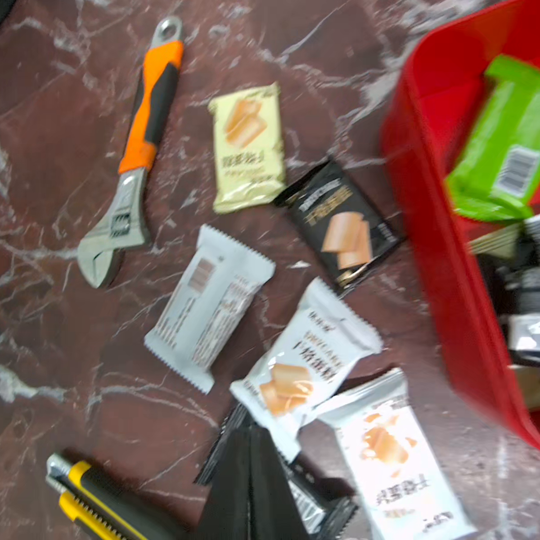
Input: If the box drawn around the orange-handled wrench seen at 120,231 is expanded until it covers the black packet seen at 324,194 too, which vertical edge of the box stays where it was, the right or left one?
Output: left
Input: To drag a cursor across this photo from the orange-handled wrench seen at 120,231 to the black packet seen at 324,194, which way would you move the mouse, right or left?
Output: right
